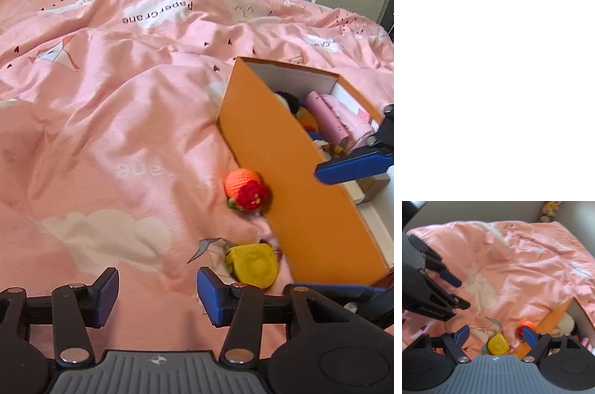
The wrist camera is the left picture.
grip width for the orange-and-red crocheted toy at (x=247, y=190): 0.05m
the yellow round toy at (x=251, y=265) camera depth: 0.27m
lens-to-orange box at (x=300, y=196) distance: 0.24m
